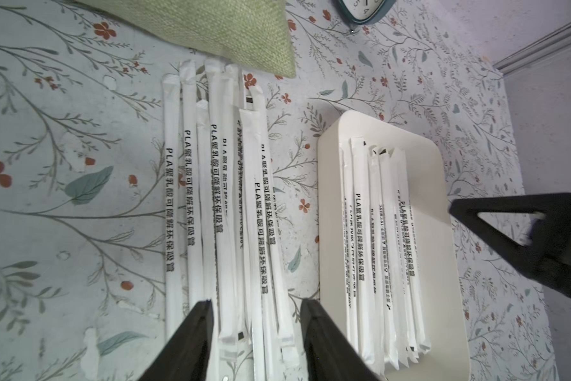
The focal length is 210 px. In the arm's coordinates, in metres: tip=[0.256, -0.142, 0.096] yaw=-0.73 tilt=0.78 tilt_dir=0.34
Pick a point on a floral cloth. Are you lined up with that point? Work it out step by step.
Floral cloth: at (67, 272)
Going straight down, the gripper lands at: (216, 278)
Error right in the picture ≈ -0.094 m
Error up in the picture ≈ 0.009 m
Picture right, in the arm's axes = (cos(yaw), sin(yaw)) = (cos(-0.73), sin(-0.73)) = (0.745, -0.667)
Picture up, in the arm's axes = (-sin(yaw), cos(yaw)) = (0.667, 0.745)
Move = error right * picture right + error up * picture up = -0.094 * (0.745, -0.667) + 0.009 * (0.667, 0.745) = (-0.064, 0.069) m
Target = tip + move = (0.256, -0.142) + (-0.064, 0.069) = (0.192, -0.073) m
Distance to move = sqrt((-0.064)^2 + 0.069^2) = 0.094 m
Lined up (within 0.02 m)? 0.094 >= 0.02, so no
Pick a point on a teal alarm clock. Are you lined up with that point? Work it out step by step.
Teal alarm clock: at (361, 12)
Going straight down, the gripper lands at: (216, 278)
Error right in the picture ≈ 0.175 m
Error up in the picture ≈ 0.300 m
Picture right, in the arm's axes = (cos(yaw), sin(yaw)) = (cos(-0.73), sin(-0.73)) = (0.745, -0.667)
Picture up, in the arm's axes = (-sin(yaw), cos(yaw)) = (0.667, 0.745)
Move = error right * picture right + error up * picture up = 0.175 * (0.745, -0.667) + 0.300 * (0.667, 0.745) = (0.330, 0.107) m
Target = tip + move = (0.256, -0.142) + (0.330, 0.107) = (0.586, -0.035) m
Distance to move = sqrt(0.330^2 + 0.107^2) = 0.347 m
Lined up (within 0.02 m)? 0.347 >= 0.02, so no
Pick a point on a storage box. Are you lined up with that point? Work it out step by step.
Storage box: at (442, 367)
Going straight down, the gripper lands at: (216, 278)
Error right in the picture ≈ 0.253 m
Error up in the picture ≈ -0.105 m
Picture right, in the arm's axes = (cos(yaw), sin(yaw)) = (cos(-0.73), sin(-0.73)) = (0.745, -0.667)
Picture up, in the arm's axes = (-sin(yaw), cos(yaw)) = (0.667, 0.745)
Move = error right * picture right + error up * picture up = 0.253 * (0.745, -0.667) + (-0.105) * (0.667, 0.745) = (0.118, -0.247) m
Target = tip + move = (0.256, -0.142) + (0.118, -0.247) = (0.374, -0.389) m
Distance to move = sqrt(0.118^2 + (-0.247)^2) = 0.274 m
Lined up (within 0.02 m)? 0.274 >= 0.02, so no
